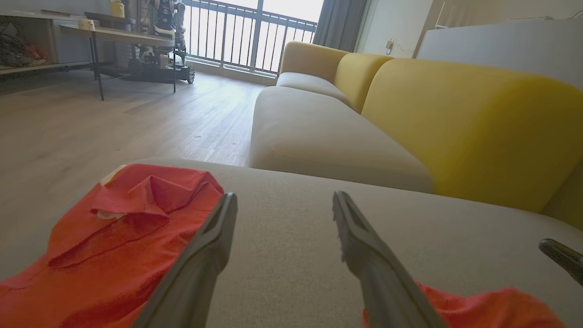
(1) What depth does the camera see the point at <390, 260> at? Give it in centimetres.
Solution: About 6.9 cm
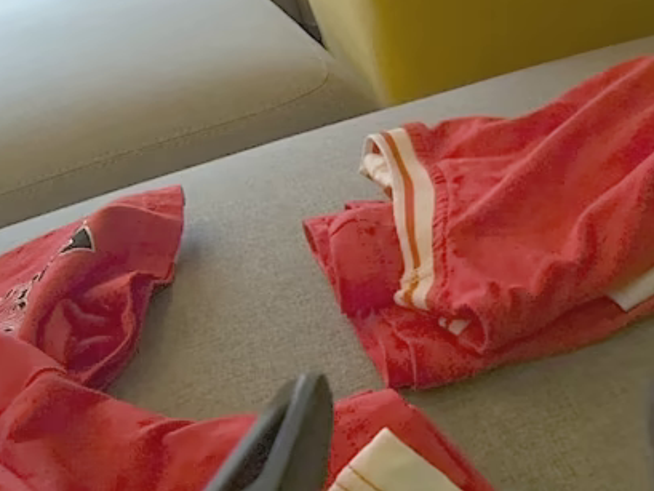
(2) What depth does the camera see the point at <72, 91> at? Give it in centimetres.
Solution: About 78.0 cm
